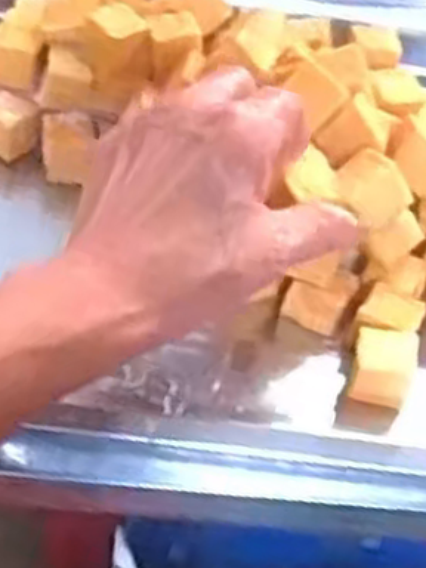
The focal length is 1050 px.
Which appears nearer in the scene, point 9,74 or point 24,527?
point 9,74

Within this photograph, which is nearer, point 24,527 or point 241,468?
point 241,468

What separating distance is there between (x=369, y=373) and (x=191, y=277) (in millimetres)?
132

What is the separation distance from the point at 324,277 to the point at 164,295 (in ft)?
0.456

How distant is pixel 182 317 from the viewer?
0.366 m

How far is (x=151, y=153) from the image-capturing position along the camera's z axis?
1.248 feet

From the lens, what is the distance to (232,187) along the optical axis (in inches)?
14.70

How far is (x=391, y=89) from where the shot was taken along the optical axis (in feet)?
1.787

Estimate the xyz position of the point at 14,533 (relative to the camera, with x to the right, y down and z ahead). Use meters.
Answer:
(-0.180, 0.225, 0.937)

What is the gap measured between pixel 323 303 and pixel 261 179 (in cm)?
11.5

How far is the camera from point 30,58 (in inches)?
21.03

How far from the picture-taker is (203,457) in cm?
45.2

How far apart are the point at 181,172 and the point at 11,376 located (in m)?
0.097

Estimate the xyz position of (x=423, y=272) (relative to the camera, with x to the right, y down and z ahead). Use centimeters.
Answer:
(9.8, -0.5, 50.0)

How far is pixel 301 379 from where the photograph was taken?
0.478m

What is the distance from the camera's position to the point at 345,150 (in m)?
0.489

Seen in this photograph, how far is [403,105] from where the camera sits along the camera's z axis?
0.544m

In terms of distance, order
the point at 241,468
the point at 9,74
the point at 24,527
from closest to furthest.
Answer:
the point at 241,468, the point at 9,74, the point at 24,527

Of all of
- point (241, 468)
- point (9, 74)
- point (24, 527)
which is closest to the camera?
point (241, 468)

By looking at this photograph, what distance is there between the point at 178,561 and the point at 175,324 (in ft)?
1.725

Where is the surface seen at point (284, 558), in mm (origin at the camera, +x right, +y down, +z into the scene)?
(57, 221, 845)

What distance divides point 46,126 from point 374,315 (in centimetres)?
19.2
